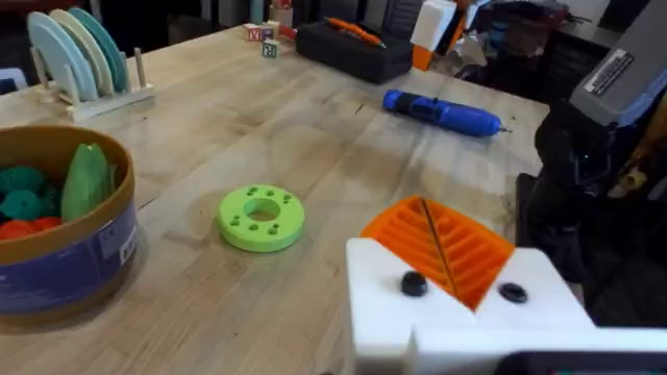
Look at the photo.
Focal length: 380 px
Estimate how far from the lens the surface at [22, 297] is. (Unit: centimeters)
24.3 centimeters.
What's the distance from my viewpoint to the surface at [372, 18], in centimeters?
257.3 centimeters.
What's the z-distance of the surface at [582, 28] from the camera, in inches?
71.0 inches.
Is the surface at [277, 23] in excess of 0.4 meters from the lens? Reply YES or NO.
YES.
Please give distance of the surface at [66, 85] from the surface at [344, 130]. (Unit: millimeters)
387 millimeters.
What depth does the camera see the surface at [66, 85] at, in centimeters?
49.9 centimeters.
